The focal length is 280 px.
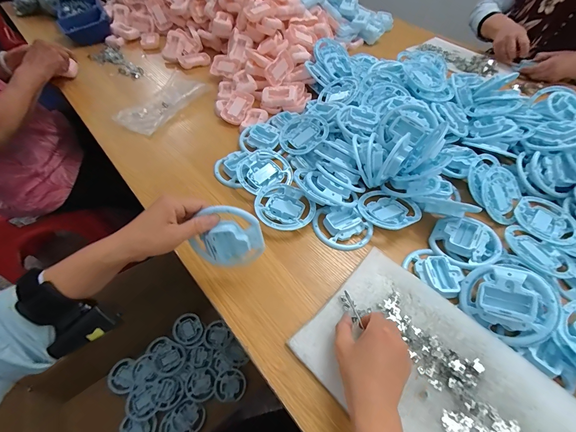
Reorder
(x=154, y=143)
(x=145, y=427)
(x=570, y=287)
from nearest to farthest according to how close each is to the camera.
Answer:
1. (x=570, y=287)
2. (x=154, y=143)
3. (x=145, y=427)

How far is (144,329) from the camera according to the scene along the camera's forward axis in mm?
973

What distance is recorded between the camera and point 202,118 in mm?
680

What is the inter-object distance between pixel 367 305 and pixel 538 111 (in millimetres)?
652

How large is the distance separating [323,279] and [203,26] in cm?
88.2

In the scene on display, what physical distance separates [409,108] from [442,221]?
227mm

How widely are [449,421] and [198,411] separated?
2.652 feet

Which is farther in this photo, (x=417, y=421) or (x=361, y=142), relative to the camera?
(x=361, y=142)

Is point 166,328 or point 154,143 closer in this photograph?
point 154,143

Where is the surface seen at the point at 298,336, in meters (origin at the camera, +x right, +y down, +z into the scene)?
(0.014, 0.159, 0.372)

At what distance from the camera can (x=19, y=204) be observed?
0.694 meters

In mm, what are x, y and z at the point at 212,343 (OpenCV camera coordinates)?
(-267, 454, 1002)

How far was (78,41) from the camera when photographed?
2.801ft

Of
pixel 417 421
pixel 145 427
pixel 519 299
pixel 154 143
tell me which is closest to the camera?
pixel 417 421

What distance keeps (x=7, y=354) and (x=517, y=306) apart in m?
0.582

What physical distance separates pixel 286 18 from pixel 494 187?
2.238 feet

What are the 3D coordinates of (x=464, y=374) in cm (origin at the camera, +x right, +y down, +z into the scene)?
(21.9, 19.6, 34.8)

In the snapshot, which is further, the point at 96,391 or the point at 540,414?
the point at 96,391

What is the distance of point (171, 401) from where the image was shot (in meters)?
0.879

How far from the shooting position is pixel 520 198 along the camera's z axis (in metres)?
0.529

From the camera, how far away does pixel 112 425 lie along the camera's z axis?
89.1cm

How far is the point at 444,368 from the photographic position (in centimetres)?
35.5

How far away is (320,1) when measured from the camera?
89.3cm
